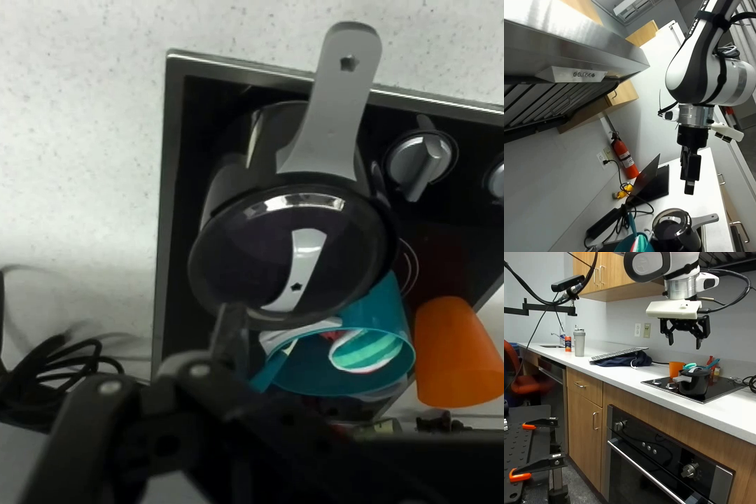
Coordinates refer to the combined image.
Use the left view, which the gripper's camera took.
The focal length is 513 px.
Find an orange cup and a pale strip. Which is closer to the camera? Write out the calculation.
Orange cup: pixel (456, 358), depth ≈ 41.5 cm
Pale strip: pixel (304, 262), depth ≈ 27.0 cm
Depths: 27.0 < 41.5
Answer: pale strip
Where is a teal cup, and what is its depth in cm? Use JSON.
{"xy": [376, 304], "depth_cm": 36.3}
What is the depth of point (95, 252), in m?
0.41
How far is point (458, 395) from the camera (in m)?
0.45
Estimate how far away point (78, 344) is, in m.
0.52
